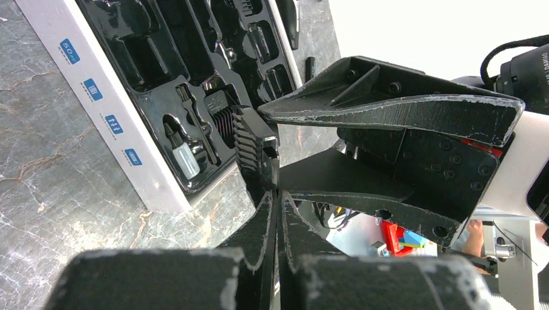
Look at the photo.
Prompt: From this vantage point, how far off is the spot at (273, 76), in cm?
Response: That's 39.8cm.

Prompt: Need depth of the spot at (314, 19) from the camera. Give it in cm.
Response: Around 64.8cm.

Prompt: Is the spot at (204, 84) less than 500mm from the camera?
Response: yep

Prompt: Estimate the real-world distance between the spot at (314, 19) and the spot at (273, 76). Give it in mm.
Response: Close to 330mm.

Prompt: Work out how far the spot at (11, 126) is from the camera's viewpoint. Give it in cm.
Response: I'd say 20.6cm.

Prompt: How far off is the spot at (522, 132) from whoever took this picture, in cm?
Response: Roughly 14.4cm.

